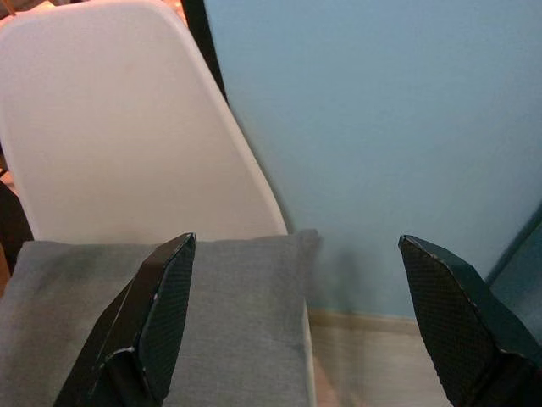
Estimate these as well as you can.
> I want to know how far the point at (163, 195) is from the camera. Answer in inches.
17.3 in
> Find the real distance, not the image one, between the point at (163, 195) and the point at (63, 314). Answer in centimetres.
17.1 cm
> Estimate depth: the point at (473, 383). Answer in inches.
2.9 in
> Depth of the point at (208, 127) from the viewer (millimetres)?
391 mm
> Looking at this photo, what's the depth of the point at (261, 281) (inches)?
14.8 in
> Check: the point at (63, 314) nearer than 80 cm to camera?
Yep
